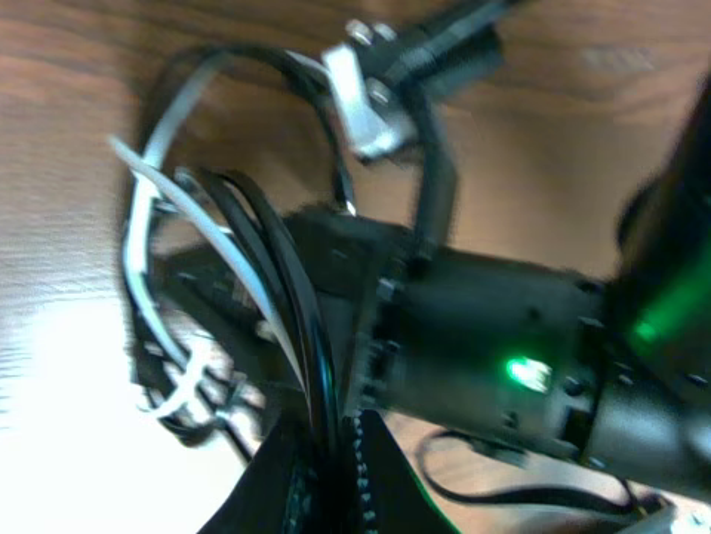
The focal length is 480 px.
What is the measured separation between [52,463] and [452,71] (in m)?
0.261

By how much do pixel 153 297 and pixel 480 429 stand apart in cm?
17.4

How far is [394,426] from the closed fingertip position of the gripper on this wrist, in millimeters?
262

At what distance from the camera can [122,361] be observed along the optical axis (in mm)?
244

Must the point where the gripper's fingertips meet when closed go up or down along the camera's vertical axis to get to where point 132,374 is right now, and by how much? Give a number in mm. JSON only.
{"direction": "down", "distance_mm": 23}

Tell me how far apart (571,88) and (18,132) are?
13.66 inches

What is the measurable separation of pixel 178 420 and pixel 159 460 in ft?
0.109

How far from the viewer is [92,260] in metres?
0.227

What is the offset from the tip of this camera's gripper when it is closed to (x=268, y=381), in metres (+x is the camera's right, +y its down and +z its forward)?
(-0.022, 0.002, 0.056)

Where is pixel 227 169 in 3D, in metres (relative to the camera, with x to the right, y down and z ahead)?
(-0.067, -0.051, 0.249)

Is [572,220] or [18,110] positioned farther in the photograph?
[572,220]

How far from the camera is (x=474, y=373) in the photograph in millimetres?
130

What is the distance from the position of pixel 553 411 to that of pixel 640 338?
1.28 inches

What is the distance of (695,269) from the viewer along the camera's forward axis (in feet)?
0.268

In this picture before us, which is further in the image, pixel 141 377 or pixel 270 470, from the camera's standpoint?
pixel 141 377

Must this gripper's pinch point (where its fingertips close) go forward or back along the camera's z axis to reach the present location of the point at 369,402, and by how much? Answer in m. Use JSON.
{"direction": "forward", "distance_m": 0.041}

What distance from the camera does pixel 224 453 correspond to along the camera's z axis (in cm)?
28.2

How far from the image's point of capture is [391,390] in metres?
0.138

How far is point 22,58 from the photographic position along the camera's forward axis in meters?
0.198

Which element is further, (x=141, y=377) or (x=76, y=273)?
(x=141, y=377)

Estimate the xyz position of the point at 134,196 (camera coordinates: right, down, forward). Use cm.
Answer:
(-10.8, -3.4, 23.0)

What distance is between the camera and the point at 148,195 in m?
0.230

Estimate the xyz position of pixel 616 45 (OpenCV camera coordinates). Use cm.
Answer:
(19.6, -16.6, 36.8)

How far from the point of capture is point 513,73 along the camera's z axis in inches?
12.86

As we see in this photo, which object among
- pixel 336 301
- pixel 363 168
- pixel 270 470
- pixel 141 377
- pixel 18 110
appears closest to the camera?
pixel 270 470

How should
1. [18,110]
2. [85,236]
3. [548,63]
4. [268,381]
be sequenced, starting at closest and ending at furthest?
[268,381]
[18,110]
[85,236]
[548,63]

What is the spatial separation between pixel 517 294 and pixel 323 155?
0.551 feet
